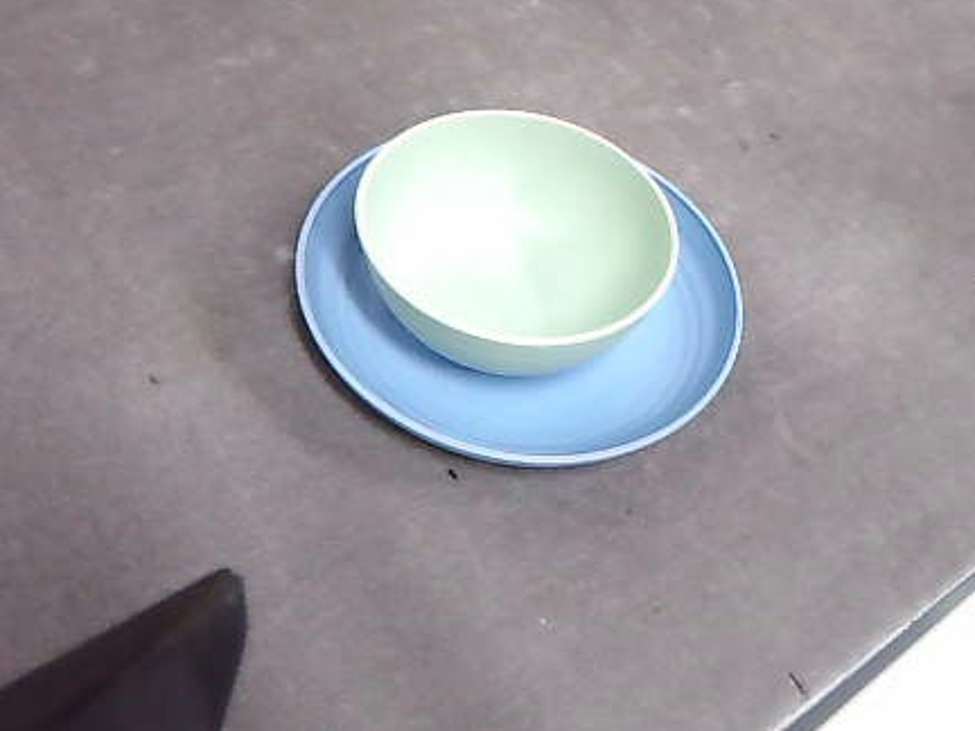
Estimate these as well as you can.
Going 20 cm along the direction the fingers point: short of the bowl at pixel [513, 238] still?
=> yes
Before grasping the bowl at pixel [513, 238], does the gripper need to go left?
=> yes
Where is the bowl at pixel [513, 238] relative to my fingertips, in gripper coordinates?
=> left: 5.7 cm, down: 5.4 cm, forward: 38.1 cm
